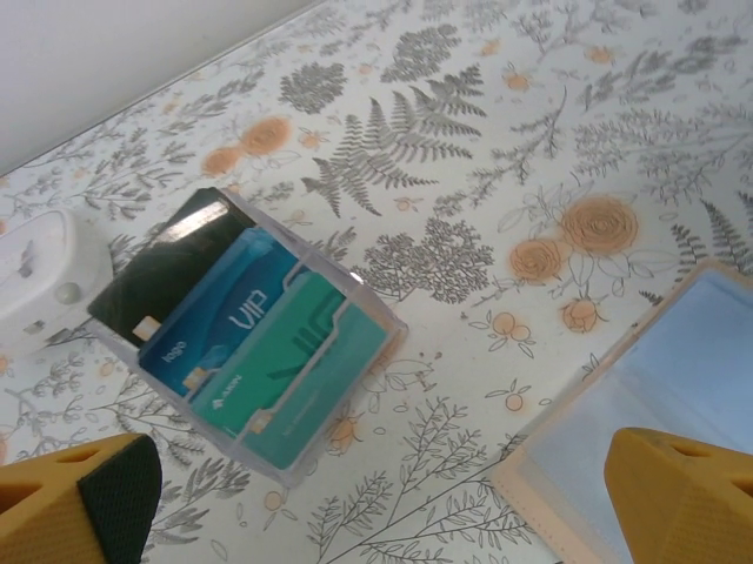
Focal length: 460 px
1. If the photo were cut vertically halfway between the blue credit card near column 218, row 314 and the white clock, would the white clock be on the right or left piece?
left
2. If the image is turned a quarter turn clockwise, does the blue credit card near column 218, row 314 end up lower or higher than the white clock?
lower
